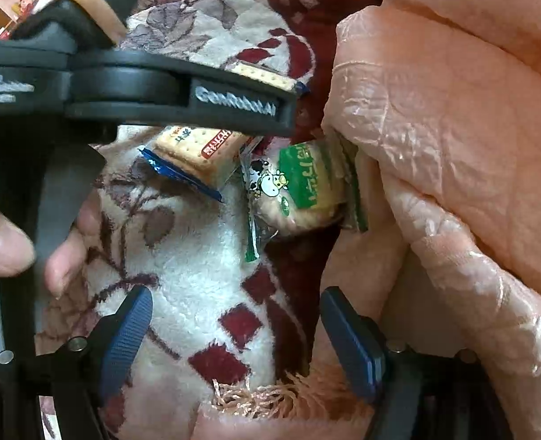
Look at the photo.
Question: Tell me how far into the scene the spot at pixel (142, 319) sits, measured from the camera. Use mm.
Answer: 97

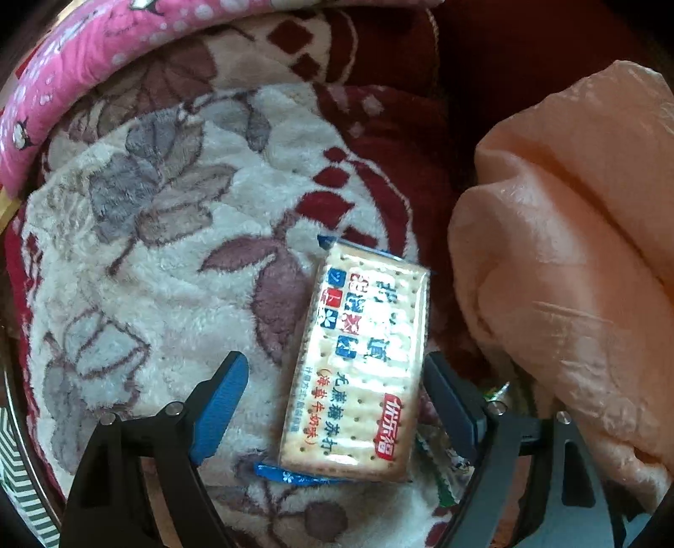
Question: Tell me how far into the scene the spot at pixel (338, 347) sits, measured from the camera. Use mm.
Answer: 107

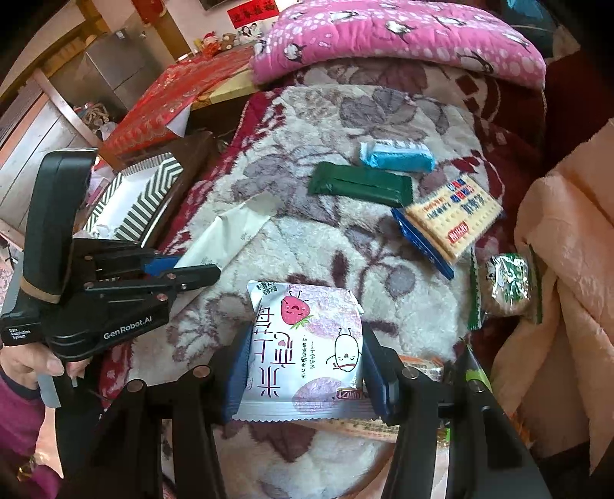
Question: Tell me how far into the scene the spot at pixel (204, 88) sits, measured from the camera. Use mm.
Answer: 524

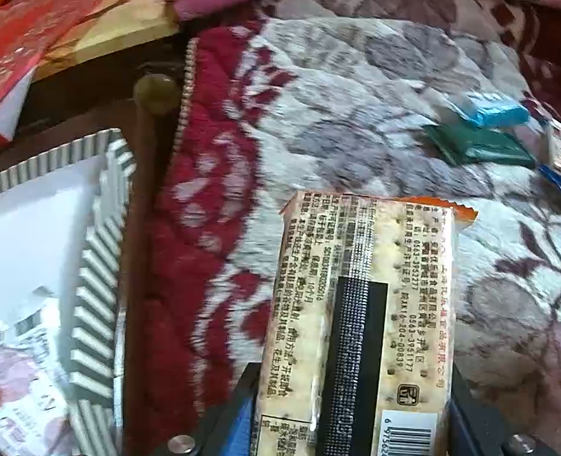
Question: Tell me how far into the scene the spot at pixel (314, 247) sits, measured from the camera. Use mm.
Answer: 114

